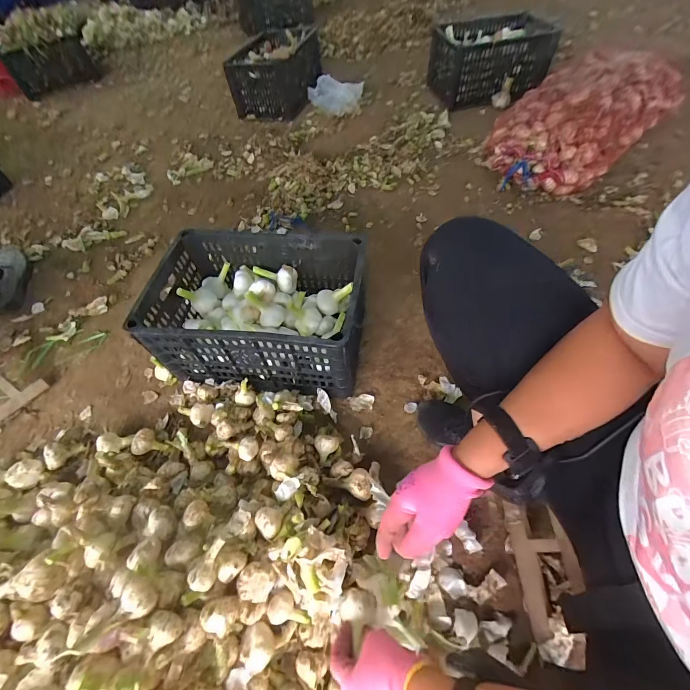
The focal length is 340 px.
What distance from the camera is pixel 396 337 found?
2.852 feet

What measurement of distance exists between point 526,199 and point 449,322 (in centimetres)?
92.5

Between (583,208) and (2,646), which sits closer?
(2,646)

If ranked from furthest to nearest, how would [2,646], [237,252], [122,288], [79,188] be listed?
1. [79,188]
2. [122,288]
3. [237,252]
4. [2,646]

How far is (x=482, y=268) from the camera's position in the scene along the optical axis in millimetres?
456

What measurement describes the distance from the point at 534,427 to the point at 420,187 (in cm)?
112.6

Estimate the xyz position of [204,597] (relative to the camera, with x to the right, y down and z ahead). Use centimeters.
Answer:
(-21.2, 38.1, 51.0)

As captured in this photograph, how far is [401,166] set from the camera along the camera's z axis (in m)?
1.31

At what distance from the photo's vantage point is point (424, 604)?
0.56 m

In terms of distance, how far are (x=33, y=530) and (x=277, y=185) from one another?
1.21 metres

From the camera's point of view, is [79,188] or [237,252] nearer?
[237,252]

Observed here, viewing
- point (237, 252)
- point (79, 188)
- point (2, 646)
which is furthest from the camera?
point (79, 188)

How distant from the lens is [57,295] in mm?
1061

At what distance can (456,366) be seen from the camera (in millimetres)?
518

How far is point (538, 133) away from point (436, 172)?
336 mm

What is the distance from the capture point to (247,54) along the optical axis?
1609 mm

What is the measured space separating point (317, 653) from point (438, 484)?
39.2 cm

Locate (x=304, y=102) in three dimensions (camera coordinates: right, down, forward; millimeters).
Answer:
(-221, -1320, 1839)

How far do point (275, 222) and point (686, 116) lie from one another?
1457 mm

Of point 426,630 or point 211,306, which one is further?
point 211,306

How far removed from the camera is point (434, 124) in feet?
4.68

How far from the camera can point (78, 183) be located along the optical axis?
1.44m

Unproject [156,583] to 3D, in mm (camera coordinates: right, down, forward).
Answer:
(-275, 348, 492)
